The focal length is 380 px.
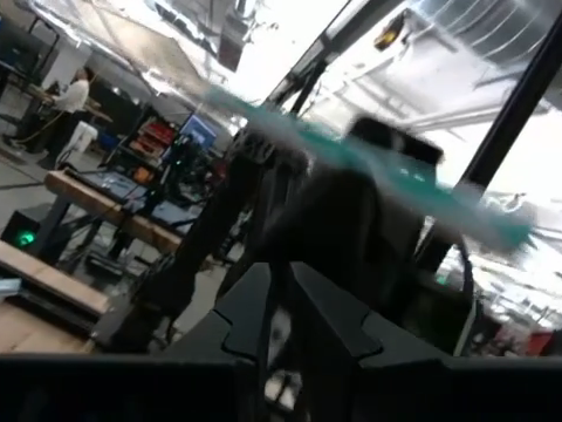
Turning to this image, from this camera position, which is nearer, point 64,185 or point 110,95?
point 64,185

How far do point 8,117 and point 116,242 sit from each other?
3289 millimetres

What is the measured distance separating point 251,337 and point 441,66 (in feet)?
10.558

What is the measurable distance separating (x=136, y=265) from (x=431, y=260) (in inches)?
93.63

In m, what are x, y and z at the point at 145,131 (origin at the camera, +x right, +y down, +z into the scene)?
(-1.186, -0.691, 3.233)

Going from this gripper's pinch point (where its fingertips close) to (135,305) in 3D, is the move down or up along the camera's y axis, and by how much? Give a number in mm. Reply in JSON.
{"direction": "down", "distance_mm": 129}

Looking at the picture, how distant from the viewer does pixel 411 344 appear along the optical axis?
63 millimetres

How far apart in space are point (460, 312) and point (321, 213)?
9.8cm

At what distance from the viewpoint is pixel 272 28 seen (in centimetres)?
353.6

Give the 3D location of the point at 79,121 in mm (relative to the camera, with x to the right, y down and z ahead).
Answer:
(-2511, -1115, 4509)

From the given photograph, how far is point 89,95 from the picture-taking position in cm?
447.8

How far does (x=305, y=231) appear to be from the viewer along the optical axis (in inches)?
6.27

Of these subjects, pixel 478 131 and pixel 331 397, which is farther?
pixel 478 131

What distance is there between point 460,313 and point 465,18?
2.172 metres

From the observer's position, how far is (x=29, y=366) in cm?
3.2

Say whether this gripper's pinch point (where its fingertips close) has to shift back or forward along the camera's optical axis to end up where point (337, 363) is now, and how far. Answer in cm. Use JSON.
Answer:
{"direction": "back", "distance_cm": 4.3}

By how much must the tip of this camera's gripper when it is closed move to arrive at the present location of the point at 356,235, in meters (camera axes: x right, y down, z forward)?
(0.029, -0.011, 0.044)

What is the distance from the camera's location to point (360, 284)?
0.544 feet

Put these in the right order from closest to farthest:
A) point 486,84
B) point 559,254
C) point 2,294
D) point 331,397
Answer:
point 331,397 → point 2,294 → point 486,84 → point 559,254

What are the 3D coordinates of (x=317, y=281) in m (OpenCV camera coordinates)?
(0.008, 0.017, 0.090)

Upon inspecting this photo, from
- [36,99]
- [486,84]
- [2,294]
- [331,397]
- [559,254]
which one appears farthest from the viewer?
[36,99]

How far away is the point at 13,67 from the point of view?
14.331 feet

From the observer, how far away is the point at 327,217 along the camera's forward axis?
15.4cm

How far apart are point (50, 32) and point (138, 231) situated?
4.167 metres

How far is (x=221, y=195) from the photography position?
0.527 meters

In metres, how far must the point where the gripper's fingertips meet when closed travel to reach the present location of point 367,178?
0.057

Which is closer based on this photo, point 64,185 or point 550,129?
point 64,185
